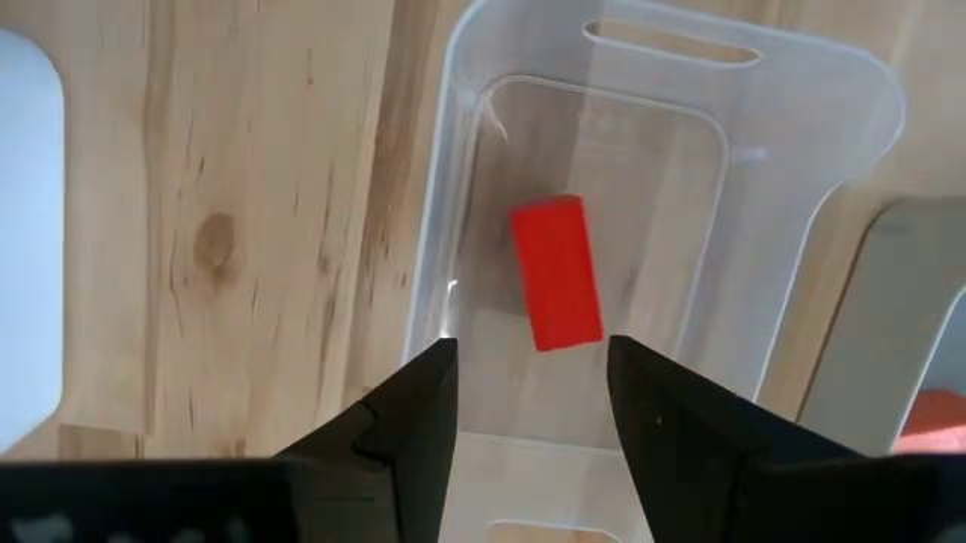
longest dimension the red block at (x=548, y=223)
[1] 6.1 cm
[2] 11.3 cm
[1]
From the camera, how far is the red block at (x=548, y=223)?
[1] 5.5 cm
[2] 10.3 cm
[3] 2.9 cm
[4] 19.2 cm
[4]
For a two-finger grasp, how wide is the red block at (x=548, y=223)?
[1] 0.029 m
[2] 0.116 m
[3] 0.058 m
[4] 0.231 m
[1]
